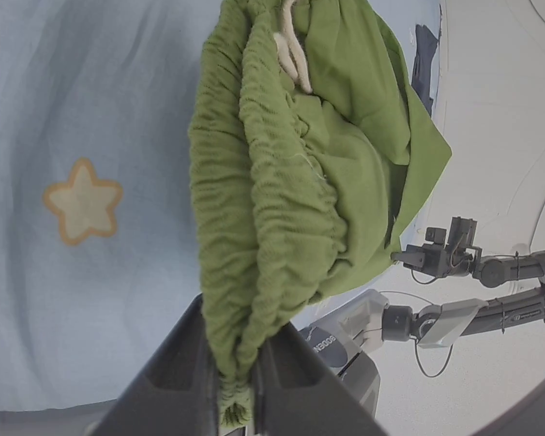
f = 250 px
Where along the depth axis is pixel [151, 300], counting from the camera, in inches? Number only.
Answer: 5.2
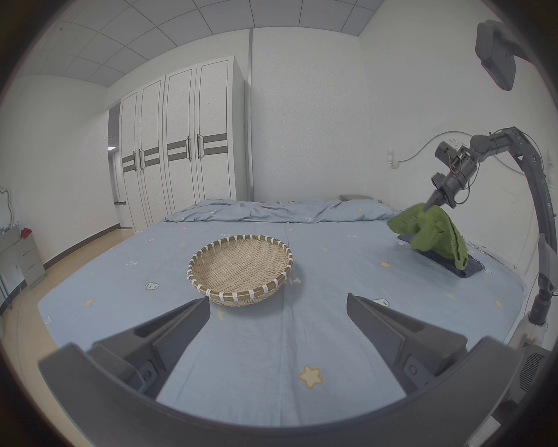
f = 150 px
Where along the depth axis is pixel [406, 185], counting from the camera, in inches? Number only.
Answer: 41.3
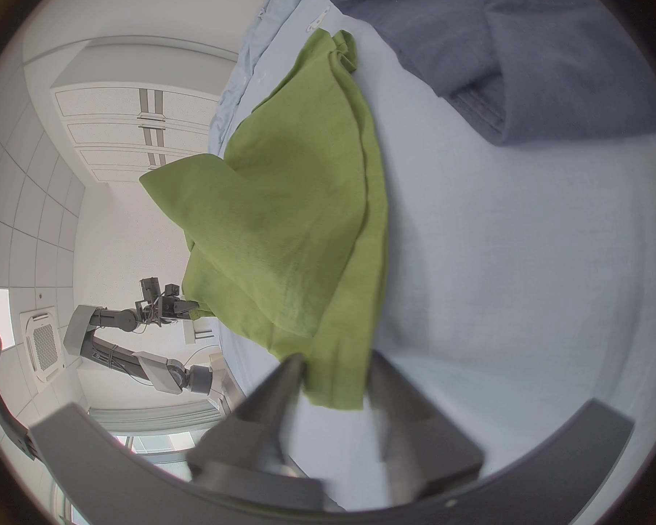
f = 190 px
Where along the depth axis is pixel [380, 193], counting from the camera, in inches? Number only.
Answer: 3.1
